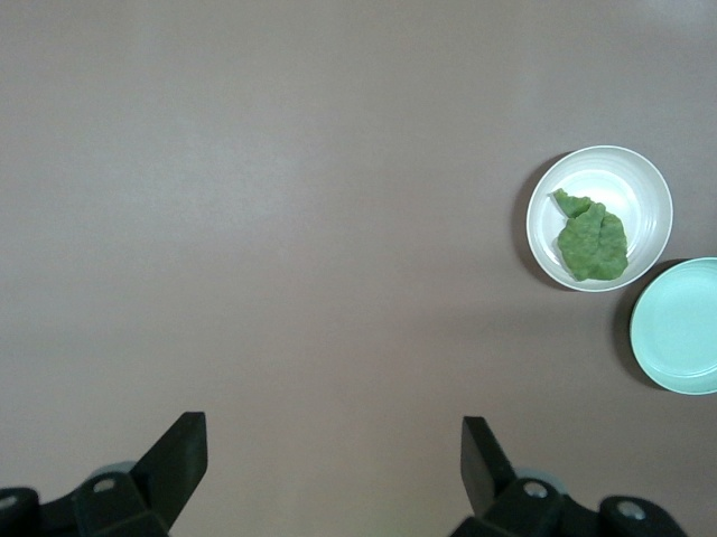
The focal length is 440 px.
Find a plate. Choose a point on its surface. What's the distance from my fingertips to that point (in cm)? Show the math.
Where the fingertips would meet: at (334, 437), depth ≈ 16.4 cm
Plate: at (673, 324), depth ≈ 61.8 cm
Forward = object depth − fingertip depth = 61.8 − 16.4 = 45.4 cm
Right of the fingertips ≈ 45.9 cm
Down from the fingertips ≈ 1.2 cm
Distance = √(forward² + right² + down²) = √(45.4² + 45.9² + 1.2²) = 64.6 cm
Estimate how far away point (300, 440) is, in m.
0.655
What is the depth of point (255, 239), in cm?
61.6
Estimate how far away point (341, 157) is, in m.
0.599
